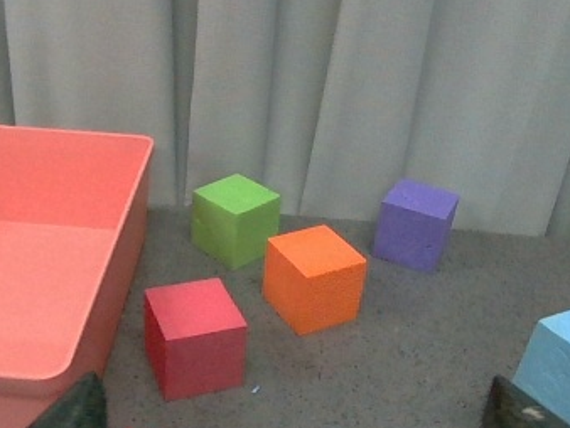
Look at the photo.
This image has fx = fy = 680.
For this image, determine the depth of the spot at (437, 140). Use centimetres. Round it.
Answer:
~70 centimetres
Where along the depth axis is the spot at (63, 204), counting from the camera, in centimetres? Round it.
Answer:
~65 centimetres
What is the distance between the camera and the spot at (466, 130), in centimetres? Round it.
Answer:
~69 centimetres
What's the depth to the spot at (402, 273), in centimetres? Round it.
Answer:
~66 centimetres
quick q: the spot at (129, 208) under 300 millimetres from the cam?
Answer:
No
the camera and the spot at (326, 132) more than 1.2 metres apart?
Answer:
No
